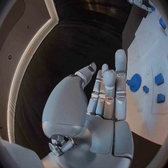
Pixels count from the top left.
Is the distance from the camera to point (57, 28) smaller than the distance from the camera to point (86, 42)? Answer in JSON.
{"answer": false}

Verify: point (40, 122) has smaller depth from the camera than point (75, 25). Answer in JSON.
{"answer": true}

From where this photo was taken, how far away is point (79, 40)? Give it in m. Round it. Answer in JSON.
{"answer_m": 0.82}

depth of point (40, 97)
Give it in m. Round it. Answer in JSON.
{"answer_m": 0.66}

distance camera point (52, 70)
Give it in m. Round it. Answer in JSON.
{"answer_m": 0.73}

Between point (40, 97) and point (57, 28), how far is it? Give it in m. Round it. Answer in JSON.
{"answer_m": 1.44}

